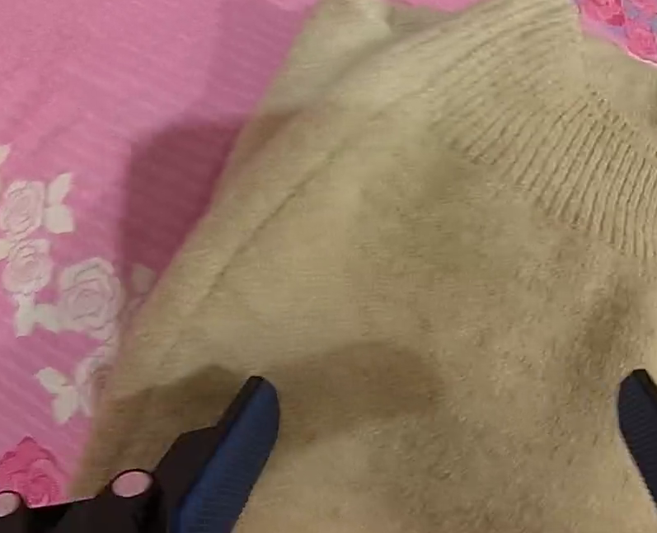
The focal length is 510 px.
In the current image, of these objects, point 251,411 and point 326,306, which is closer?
point 251,411

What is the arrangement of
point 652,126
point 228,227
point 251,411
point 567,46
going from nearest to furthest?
1. point 251,411
2. point 228,227
3. point 567,46
4. point 652,126

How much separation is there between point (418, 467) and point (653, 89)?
0.655 ft

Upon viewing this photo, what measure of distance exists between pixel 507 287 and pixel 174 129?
12.9cm

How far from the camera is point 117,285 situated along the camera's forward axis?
0.166 meters

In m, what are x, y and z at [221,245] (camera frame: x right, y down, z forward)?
(-0.029, -0.005, 0.135)

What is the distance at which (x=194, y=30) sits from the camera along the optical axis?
0.187m

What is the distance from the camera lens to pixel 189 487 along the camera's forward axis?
0.264 feet

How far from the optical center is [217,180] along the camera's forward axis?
0.177 meters

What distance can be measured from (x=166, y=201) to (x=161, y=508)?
0.119m

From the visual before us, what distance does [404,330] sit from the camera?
14.3 centimetres

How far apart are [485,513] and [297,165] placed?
0.114 metres

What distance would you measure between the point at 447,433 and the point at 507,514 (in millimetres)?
32

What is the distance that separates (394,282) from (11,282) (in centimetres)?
13.7

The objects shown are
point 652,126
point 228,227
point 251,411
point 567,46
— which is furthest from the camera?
point 652,126

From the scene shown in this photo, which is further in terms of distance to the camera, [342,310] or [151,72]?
[151,72]

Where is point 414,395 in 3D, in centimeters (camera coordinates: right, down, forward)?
(2.3, 3.6, 13.8)

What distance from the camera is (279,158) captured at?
0.140 meters

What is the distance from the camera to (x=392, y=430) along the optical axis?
0.444 ft

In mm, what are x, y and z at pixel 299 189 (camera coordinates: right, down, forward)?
(-8, -21, 142)

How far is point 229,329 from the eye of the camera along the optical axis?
0.440ft

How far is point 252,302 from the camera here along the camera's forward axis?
0.136 meters
